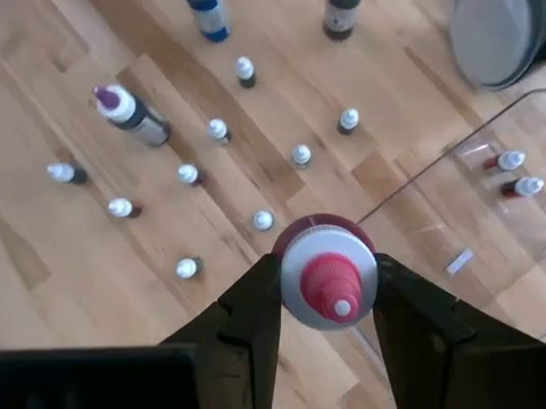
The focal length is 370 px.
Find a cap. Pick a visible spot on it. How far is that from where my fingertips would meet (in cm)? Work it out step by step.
Where the fingertips would meet: at (331, 269), depth ≈ 10.9 cm
Cap: at (329, 276), depth ≈ 9.0 cm
Forward = object depth - fingertip depth = 9.0 - 10.9 = -1.9 cm
Right of the fingertips ≈ -0.2 cm
Down from the fingertips ≈ -0.2 cm
Straight-line distance = √(forward² + right² + down²) = √((-1.9)² + (-0.2)² + (-0.2)²) = 1.9 cm
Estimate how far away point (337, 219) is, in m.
0.114
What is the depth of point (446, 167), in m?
0.402
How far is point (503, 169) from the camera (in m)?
0.399
